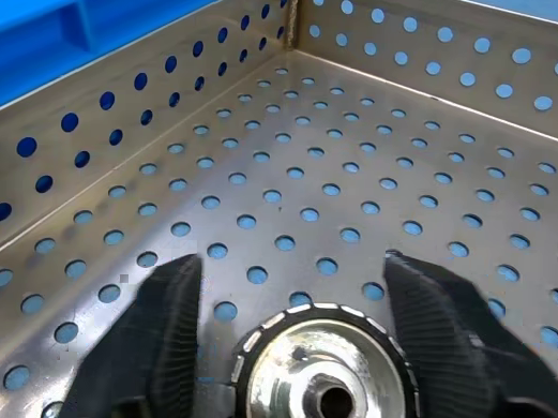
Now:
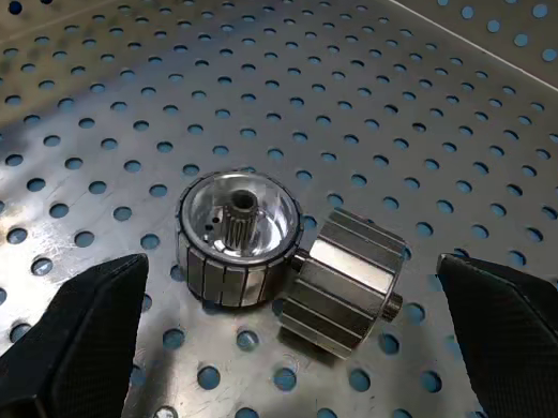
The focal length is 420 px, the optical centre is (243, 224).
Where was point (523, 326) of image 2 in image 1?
on the gripper
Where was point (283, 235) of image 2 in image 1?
moved
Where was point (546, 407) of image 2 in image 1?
on the gripper
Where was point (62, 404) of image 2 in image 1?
on the gripper
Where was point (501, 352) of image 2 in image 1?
on the gripper
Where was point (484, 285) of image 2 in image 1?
on the gripper
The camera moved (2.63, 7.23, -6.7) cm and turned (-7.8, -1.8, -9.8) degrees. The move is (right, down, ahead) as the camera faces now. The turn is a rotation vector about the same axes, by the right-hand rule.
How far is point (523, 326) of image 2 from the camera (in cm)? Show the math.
Match in image 1: it moves with the camera, so can't triangulate
Estimated depth: about 7.1 cm
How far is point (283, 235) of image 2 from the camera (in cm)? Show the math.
Match in image 1: it moved, so can't triangulate
Estimated depth: about 10.5 cm
